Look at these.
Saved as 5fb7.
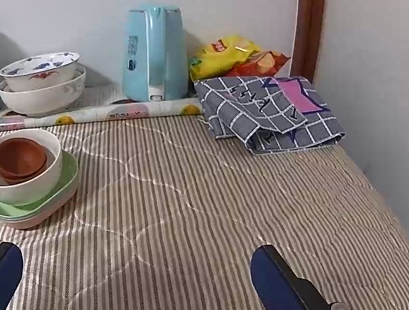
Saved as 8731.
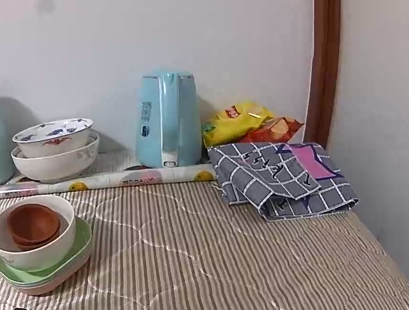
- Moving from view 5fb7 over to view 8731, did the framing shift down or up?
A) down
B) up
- B
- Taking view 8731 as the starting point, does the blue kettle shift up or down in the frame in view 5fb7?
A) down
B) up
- B
